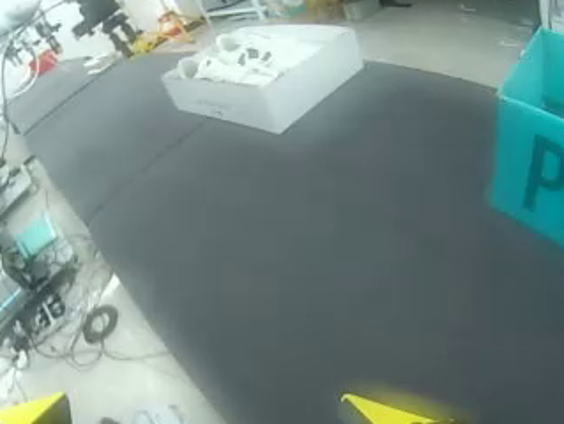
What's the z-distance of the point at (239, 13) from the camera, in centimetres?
The camera is 449.2 centimetres from the point at (239, 13).
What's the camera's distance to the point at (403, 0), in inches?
Somewhere near 135.1 inches.
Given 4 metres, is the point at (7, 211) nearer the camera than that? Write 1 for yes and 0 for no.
1
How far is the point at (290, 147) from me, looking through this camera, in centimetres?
I'd say 63.6 centimetres.
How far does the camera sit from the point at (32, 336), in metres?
Maybe 1.545 metres.
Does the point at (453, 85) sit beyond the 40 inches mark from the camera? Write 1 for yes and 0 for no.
0
